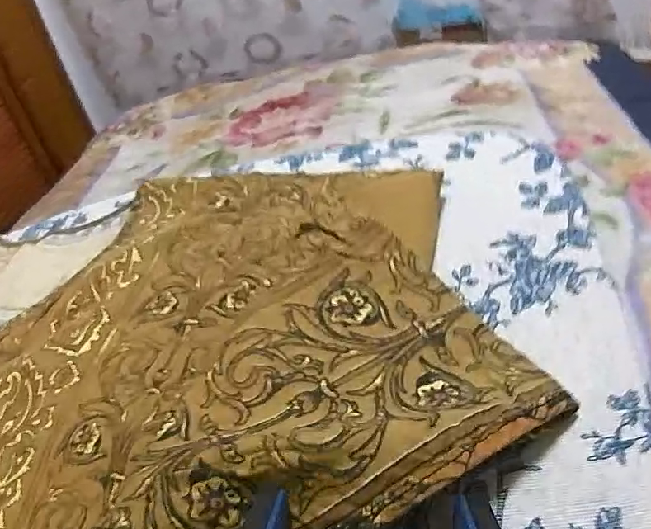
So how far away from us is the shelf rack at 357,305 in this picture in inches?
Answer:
not visible
